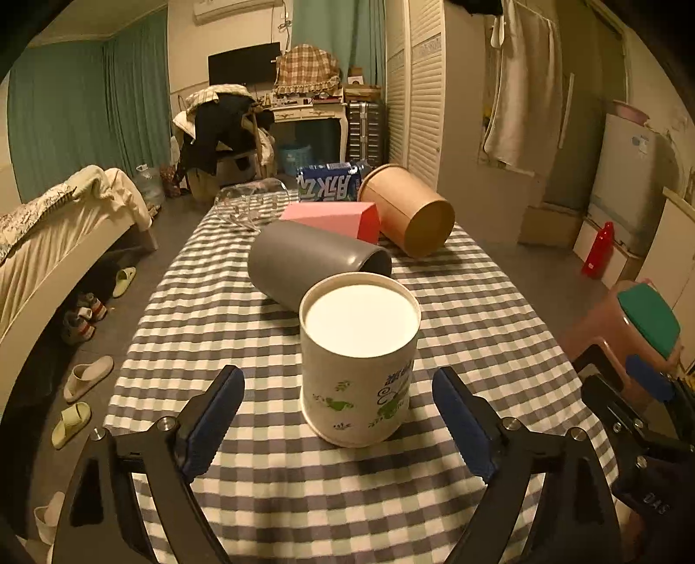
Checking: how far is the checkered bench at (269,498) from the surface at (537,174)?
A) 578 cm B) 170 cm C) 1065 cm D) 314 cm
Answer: B) 170 cm
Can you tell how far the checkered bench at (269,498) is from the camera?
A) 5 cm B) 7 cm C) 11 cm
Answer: C) 11 cm
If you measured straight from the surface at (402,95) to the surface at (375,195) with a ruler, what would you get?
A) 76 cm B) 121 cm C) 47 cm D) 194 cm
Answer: D) 194 cm
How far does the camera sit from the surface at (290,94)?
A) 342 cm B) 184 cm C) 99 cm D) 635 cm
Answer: B) 184 cm
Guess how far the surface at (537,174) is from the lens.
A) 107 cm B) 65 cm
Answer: A) 107 cm
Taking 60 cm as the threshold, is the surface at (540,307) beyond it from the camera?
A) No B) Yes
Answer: B) Yes
